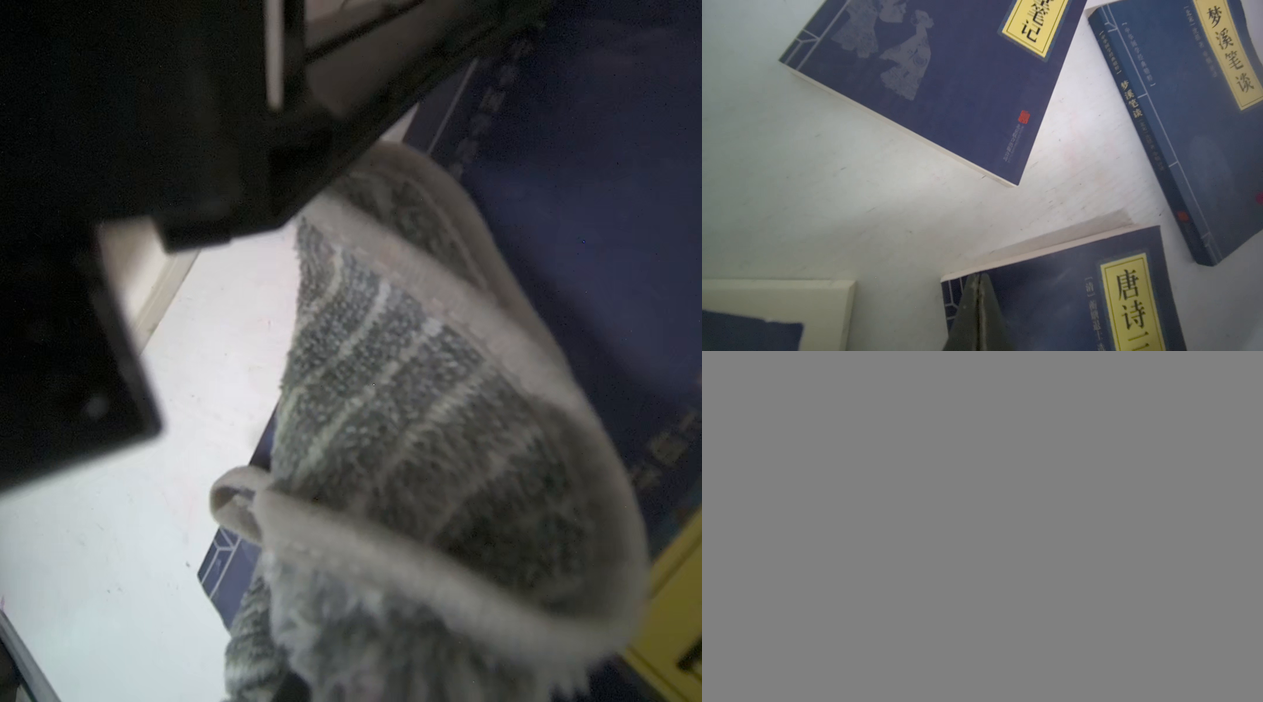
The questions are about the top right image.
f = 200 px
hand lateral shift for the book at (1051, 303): right: 3.8 centimetres
